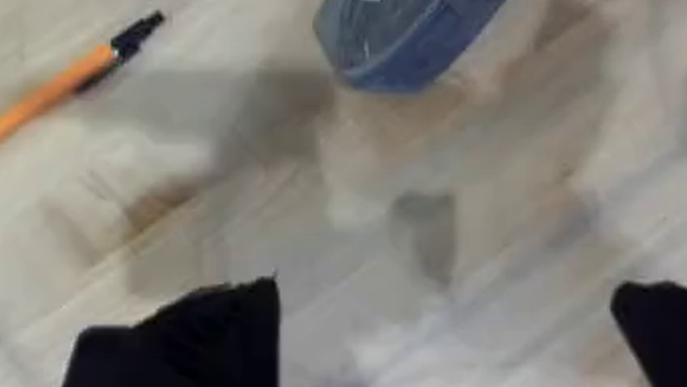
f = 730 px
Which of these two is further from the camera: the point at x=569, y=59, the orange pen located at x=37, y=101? the point at x=569, y=59
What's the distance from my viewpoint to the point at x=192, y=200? around 0.421 metres
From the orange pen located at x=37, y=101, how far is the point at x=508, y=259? around 0.296 metres
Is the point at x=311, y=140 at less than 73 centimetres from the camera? yep
